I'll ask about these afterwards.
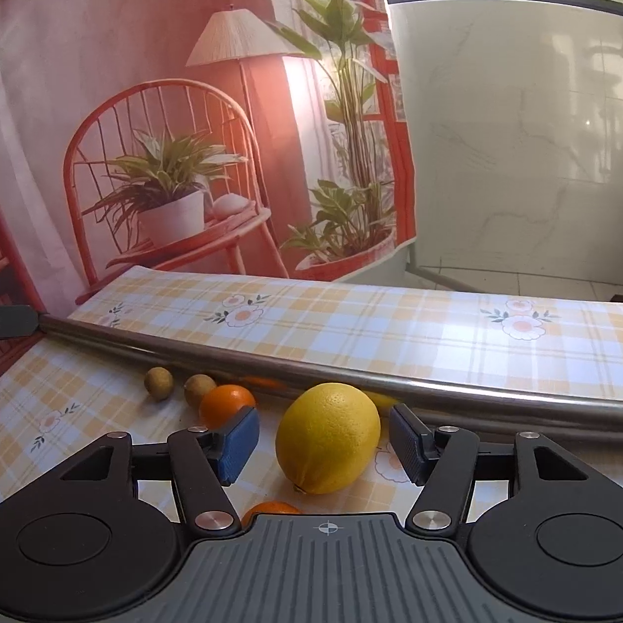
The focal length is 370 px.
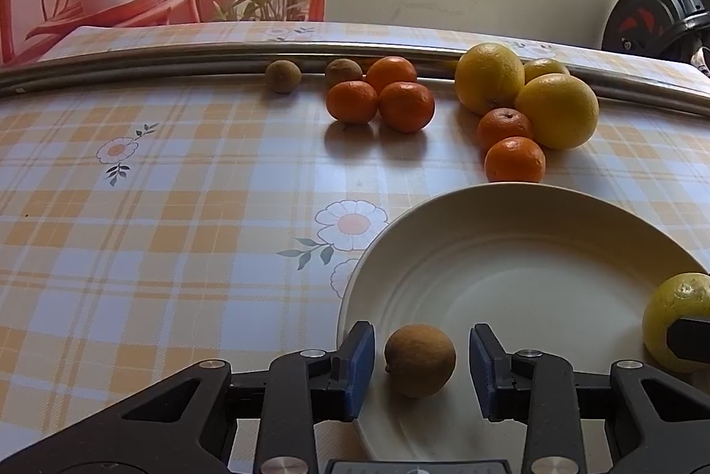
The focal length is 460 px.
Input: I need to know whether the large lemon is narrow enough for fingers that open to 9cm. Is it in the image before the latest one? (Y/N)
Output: Y
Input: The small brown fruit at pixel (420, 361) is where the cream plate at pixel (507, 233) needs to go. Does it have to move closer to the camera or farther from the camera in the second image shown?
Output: closer
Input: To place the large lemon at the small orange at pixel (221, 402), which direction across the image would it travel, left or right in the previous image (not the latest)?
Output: left
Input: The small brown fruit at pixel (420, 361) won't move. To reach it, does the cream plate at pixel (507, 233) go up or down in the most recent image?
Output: down
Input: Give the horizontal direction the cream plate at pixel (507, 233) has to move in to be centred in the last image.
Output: left
